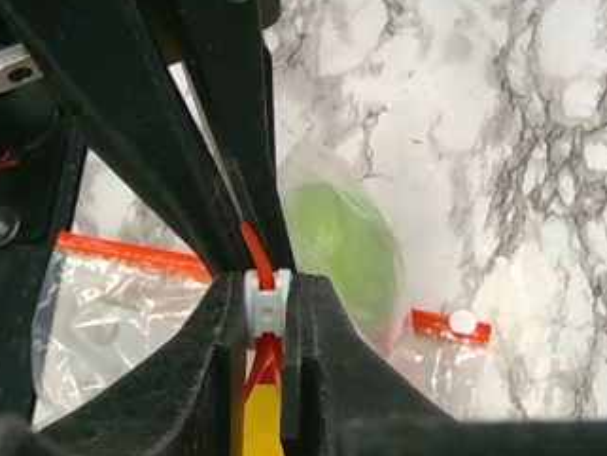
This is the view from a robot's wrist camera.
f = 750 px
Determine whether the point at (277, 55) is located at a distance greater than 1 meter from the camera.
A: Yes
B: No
B: No
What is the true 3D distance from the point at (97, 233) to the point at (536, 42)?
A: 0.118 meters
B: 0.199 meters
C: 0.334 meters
C: 0.334 meters
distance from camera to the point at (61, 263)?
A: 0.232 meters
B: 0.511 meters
B: 0.511 meters
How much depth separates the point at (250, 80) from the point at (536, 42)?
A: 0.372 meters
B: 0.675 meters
A: 0.372 meters
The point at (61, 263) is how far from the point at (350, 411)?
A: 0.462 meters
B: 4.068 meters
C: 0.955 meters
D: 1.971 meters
A: 0.462 meters
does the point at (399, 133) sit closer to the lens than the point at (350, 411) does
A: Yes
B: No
B: No
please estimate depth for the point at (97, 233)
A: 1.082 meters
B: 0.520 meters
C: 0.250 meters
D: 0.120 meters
B: 0.520 meters
